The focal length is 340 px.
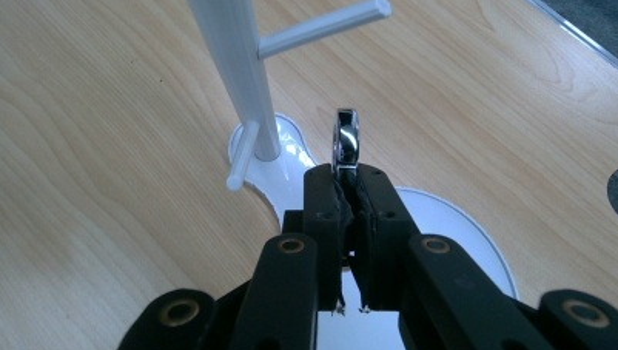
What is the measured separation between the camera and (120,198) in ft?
0.84

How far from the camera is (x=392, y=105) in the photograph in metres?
0.28

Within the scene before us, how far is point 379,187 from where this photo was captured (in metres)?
0.10

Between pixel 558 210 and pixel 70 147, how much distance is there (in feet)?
1.26

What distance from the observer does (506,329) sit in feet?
0.16

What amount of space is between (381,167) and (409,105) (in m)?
0.06

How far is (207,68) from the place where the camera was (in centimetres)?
28.4

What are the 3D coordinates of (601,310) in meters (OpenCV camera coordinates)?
(0.050, 0.023, 0.056)

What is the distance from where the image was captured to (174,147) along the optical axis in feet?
0.88

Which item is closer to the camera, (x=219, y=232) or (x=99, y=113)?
(x=219, y=232)

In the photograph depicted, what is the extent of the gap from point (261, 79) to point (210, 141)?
0.421 ft

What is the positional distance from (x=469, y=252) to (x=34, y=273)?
1.025 ft

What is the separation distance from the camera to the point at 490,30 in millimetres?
292

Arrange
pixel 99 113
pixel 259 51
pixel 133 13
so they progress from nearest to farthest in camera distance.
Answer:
pixel 259 51, pixel 99 113, pixel 133 13

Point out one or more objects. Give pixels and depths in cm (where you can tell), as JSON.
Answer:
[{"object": "side peg", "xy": [322, 26], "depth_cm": 12.2}, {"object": "shiny metal ring", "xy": [345, 139]}]

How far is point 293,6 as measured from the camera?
0.30 metres

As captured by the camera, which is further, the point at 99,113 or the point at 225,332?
the point at 99,113

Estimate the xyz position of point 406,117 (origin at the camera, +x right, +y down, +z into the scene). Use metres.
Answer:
(0.080, -0.047, 0.273)
